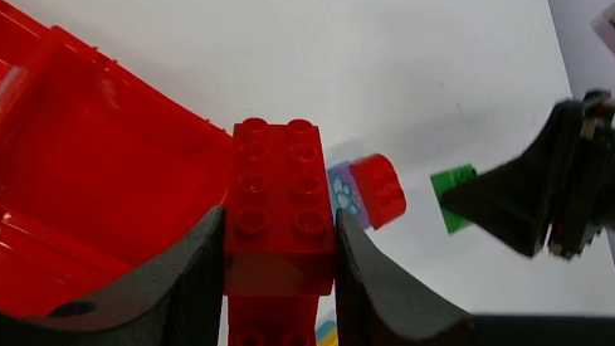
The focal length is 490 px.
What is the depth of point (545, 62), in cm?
72.3
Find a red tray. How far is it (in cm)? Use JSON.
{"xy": [53, 173], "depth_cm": 36.0}
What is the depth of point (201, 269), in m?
0.103
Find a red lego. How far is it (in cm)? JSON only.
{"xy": [374, 175], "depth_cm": 42.5}
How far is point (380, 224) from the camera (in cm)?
43.2
